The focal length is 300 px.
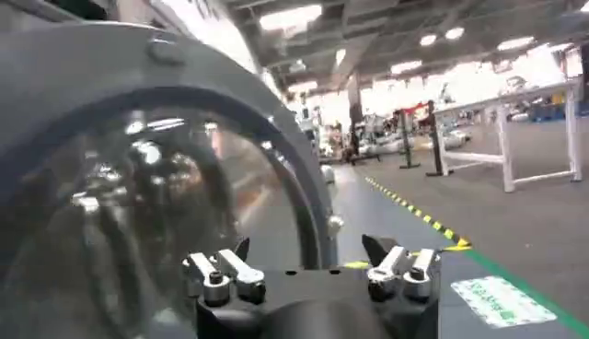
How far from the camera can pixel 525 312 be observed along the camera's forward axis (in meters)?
0.93

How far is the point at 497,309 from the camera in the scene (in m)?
0.97

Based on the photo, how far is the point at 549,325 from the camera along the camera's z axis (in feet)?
2.85

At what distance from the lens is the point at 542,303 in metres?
0.96

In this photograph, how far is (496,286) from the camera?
3.558 ft

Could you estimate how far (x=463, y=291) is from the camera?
109.1cm

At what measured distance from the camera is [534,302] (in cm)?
97.4

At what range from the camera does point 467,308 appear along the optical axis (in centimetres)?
99.8

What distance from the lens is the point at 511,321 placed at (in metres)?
0.90
